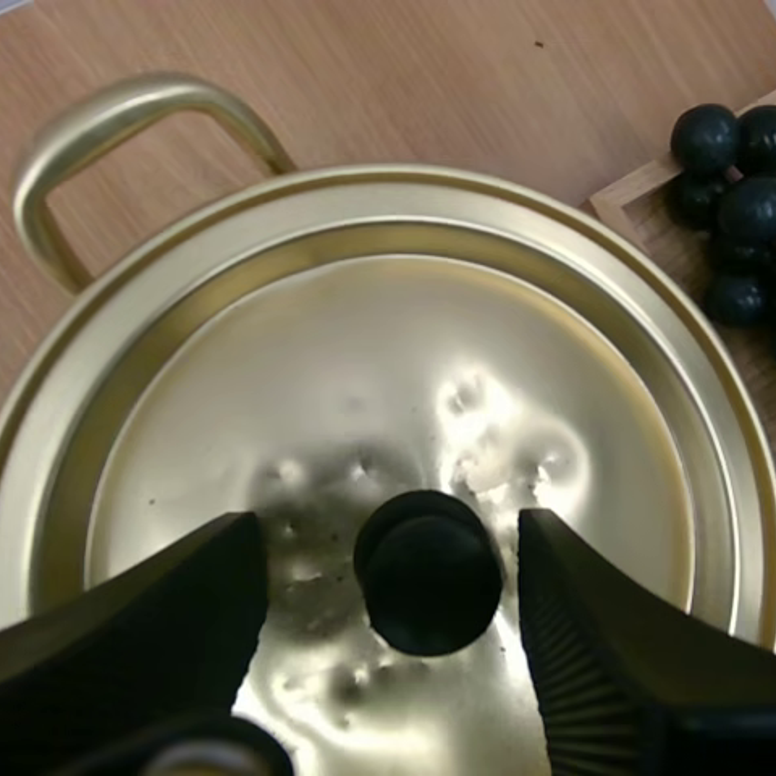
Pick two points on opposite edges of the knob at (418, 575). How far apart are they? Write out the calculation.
Physical size: about 2.4 cm
Endpoints: (363, 592), (498, 552)
Size in the image = sqrt((498 - 363)^2 + (592 - 552)^2) = 141 px
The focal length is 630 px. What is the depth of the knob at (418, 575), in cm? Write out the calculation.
Depth = focal length * physical size / size in the image = 630 * 2.4 / 141 = 10.7 cm
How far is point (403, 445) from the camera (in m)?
0.134
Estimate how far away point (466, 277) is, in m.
0.145
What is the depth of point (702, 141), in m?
0.191
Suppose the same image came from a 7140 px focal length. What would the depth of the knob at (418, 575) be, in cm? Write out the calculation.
Depth = focal length * physical size / size in the image = 7140 * 2.4 / 141 = 121.5 cm
